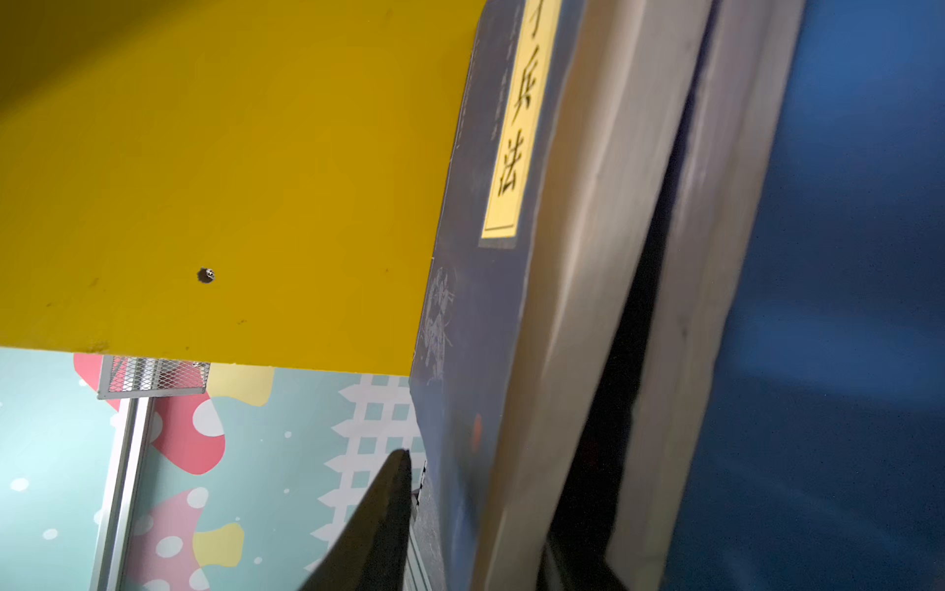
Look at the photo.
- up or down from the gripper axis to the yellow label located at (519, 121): up
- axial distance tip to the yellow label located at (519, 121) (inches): 1.4
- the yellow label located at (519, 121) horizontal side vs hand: right
